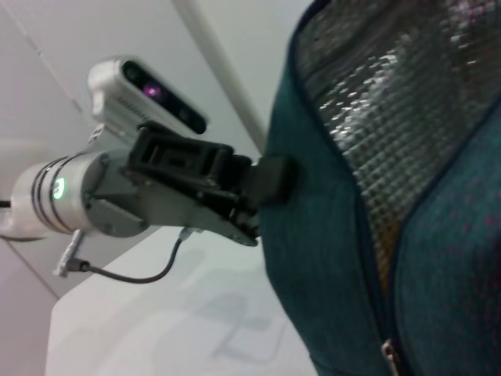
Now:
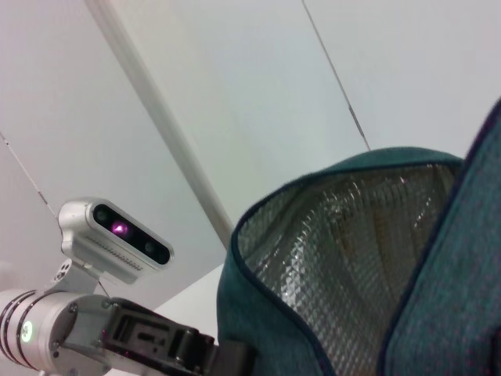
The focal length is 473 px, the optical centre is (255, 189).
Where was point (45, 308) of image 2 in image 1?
[76, 164]
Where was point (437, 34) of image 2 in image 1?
out of view
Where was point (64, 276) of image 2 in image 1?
[96, 140]
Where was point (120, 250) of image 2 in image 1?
[154, 115]
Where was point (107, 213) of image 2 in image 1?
[138, 72]
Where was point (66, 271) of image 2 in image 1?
[99, 135]
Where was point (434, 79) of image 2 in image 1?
out of view
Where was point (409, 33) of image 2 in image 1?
out of view
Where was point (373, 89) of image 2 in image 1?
out of view
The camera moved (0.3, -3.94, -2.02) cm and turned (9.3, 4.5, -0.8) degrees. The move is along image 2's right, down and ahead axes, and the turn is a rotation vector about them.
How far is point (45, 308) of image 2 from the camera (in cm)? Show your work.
Same point in image 1: (76, 164)
Lens distortion: small
With the camera's turn undone = (76, 164) rotated by (-9.3, -4.5, 0.8) degrees = (31, 239)
Parallax in y = 239 - 308 = -69 px
Pixels from centre = 239 - 189 = 50 px
Depth = (focal length * move down - pixels from centre * move ahead) / parallax = (473 * (-3.94) - 50 * (-2.02)) / (-69) = (-1863.62 - (-101)) / (-69) = -1762.62 / (-69) = 25.5 cm
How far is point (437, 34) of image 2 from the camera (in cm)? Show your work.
Same point in image 1: out of view, so can't triangulate
Estimated depth ≈ 42.7 cm
